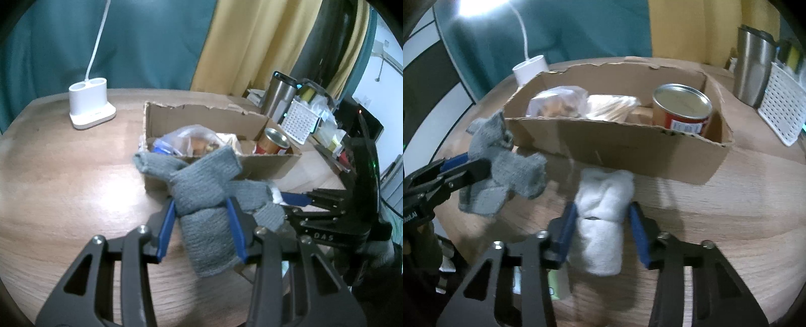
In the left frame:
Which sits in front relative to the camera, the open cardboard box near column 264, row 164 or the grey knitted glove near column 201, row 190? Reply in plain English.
Looks like the grey knitted glove.
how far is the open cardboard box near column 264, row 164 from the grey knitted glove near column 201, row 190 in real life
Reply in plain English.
Best guess: 5.4 inches.
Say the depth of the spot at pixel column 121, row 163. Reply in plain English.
The depth is 8.2 inches.
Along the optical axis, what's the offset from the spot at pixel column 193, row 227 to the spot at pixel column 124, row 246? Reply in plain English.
Approximately -1.5 inches.
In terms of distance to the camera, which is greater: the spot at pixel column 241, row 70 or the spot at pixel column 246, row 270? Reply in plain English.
the spot at pixel column 241, row 70
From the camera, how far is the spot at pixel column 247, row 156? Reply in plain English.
Maybe 7.1 inches.
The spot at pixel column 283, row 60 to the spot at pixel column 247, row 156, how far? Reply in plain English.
23.7 inches
